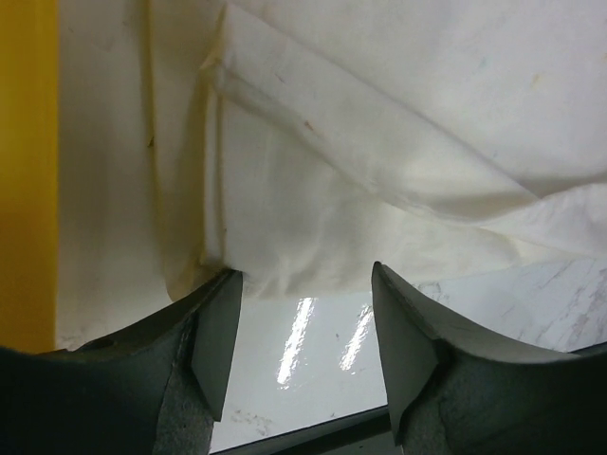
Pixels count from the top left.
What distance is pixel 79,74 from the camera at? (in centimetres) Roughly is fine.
10
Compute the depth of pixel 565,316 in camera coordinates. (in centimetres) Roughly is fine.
35
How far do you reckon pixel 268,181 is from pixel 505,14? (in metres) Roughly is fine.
0.12
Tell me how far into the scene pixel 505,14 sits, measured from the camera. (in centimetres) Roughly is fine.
15
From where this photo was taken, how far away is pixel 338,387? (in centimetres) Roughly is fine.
23
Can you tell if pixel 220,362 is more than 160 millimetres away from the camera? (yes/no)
no
